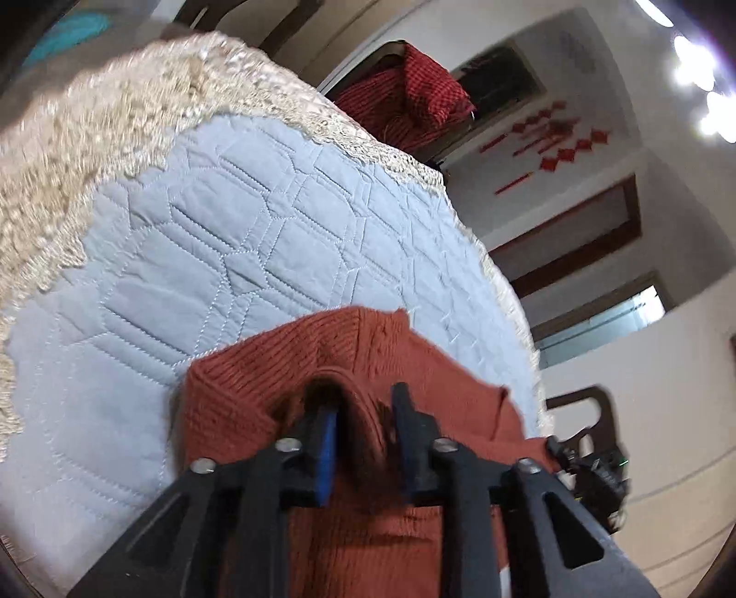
Does the red checked cloth at pixel column 414, row 88 lie farther from the camera than the rust-red knit at pixel column 368, row 520? Answer yes or no.

Yes

Q: distance between the red checked cloth at pixel column 414, row 88 and the rust-red knit at pixel column 368, row 520? Roughly is fine. Tell me briefly.

I get 0.90 meters.

Which is more close to camera, the spot at pixel column 550, row 301 or the round table at pixel column 193, row 239? Tell me briefly.

It's the round table at pixel column 193, row 239.

Depth reading at the spot at pixel column 529, row 215? Roughly is fine. Tell me briefly.

Roughly 1.95 meters.

Checking: how far is the spot at pixel column 140, row 211 from my camera right now? Roughly is fine. Tell me briefly.

The camera is 0.09 meters from the spot at pixel column 140, row 211.

How much distance separates the camera from the spot at pixel column 285, row 202? Roughly is fine. Tell me briefly.

The spot at pixel column 285, row 202 sits about 0.16 meters away.

Give me the depth of the spot at pixel column 580, row 410. Roughly is fine. Tell me briefly.

I'd estimate 0.65 meters.

Find the depth of the spot at pixel column 548, row 420. Roughly is fine. Tell me briefly.

It's about 0.41 meters away.

